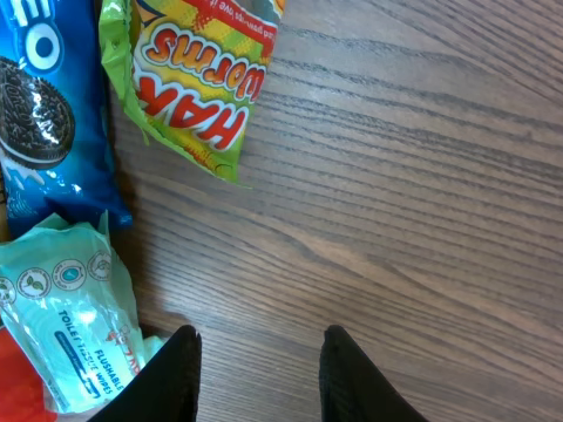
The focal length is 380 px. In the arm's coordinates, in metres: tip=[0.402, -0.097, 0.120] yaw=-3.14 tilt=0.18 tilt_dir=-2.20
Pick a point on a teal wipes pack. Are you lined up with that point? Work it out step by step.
Teal wipes pack: at (49, 273)
Where the gripper would land: (231, 201)
Offset right in the image: about -0.083 m
Offset up in the image: about -0.019 m
Image right, in the arm's axes = (cos(yaw), sin(yaw)) = (cos(-3.14), sin(-3.14)) = (-1.000, -0.002)
Image up, in the arm's axes = (-sin(yaw), cos(yaw)) = (0.002, -1.000)
Move = offset right * image right + offset up * image up = -0.083 * (-1.000, -0.002) + (-0.019) * (0.002, -1.000) = (0.083, 0.019) m
Target = tip + move = (0.402, -0.097) + (0.083, 0.019) = (0.485, -0.078) m
Distance to move = sqrt(0.083^2 + 0.019^2) = 0.085 m
Lined up (within 0.02 m)? 0.085 >= 0.02, so no
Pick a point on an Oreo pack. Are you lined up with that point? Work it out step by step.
Oreo pack: at (39, 39)
Where the gripper would land: (231, 201)
Offset right in the image: about -0.077 m
Offset up in the image: about 0.079 m
Image right, in the arm's axes = (cos(yaw), sin(yaw)) = (cos(-3.14), sin(-3.14)) = (-1.000, -0.002)
Image up, in the arm's axes = (-sin(yaw), cos(yaw)) = (0.002, -1.000)
Move = offset right * image right + offset up * image up = -0.077 * (-1.000, -0.002) + 0.079 * (0.002, -1.000) = (0.077, -0.079) m
Target = tip + move = (0.402, -0.097) + (0.077, -0.079) = (0.479, -0.176) m
Distance to move = sqrt(0.077^2 + (-0.079)^2) = 0.110 m
Lined up (within 0.02 m)? 0.110 >= 0.02, so no
